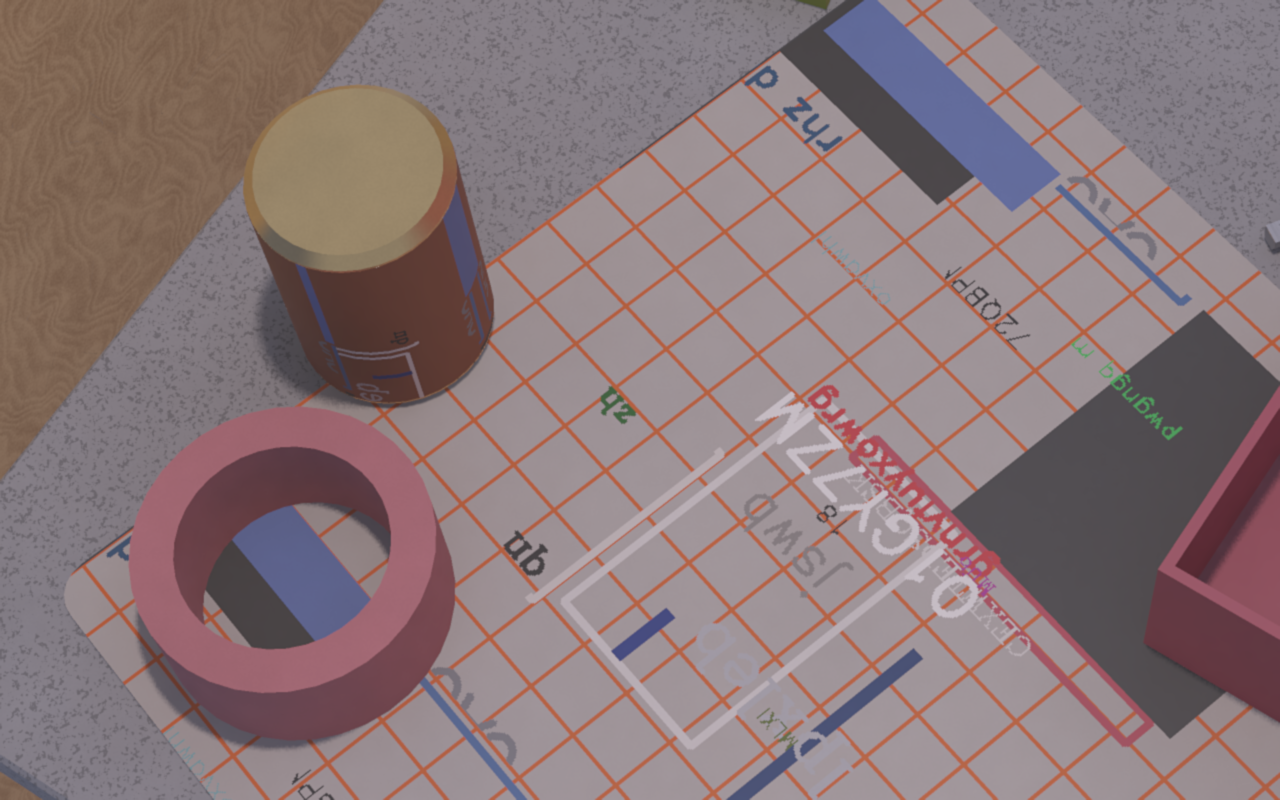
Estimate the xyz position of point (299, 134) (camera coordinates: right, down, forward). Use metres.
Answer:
(-0.117, -0.091, 1.000)

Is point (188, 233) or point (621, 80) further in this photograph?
point (188, 233)

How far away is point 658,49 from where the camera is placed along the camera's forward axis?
1.136m

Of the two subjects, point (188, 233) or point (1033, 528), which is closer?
point (1033, 528)

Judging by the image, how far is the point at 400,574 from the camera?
99.2 centimetres

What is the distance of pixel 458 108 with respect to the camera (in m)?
1.132

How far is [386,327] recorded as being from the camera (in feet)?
3.341

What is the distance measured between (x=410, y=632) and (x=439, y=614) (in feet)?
0.083

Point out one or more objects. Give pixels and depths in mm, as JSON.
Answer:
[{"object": "can", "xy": [371, 242], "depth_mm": 979}]

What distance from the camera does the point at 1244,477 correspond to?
987 millimetres

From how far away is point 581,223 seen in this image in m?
1.103

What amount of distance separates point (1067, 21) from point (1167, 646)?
26.4 cm

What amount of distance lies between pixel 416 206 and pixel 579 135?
15.2cm

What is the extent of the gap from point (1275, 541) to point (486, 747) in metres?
0.286

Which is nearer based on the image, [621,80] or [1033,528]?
[1033,528]

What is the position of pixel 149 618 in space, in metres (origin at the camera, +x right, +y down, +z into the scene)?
(-0.168, 0.075, 0.993)

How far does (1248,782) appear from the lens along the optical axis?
3.233 ft

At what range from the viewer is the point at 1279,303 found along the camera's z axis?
106.4cm
